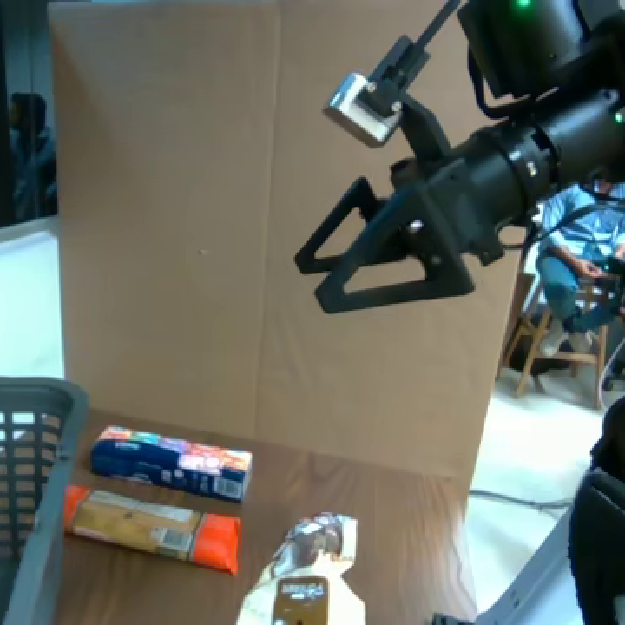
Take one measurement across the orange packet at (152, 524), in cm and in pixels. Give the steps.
Physical size ≈ 6.5 cm
Endpoints: (147, 550), (156, 506)
Apparent size = √((156 − 147)² + (550 − 506)²) = 45 px
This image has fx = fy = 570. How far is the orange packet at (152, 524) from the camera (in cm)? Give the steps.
Distance = focal length × physical size ÷ apparent size = 570 × 6.5 ÷ 45 = 82.3 cm
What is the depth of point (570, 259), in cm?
311.6
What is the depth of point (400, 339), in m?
0.97
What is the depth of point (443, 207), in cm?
32.1
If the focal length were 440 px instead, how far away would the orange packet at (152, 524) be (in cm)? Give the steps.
Distance = focal length × physical size ÷ apparent size = 440 × 6.5 ÷ 45 = 63.6 cm
